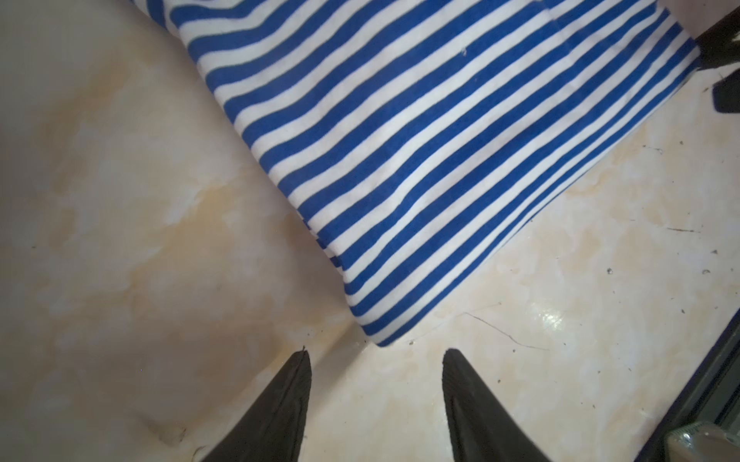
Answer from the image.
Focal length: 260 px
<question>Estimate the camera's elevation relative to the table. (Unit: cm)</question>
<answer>The camera is at 11.3 centimetres.</answer>
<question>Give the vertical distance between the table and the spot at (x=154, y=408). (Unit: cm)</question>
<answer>It's 0.0 centimetres up.</answer>
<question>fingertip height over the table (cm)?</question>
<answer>I'd estimate 2.7 centimetres.</answer>
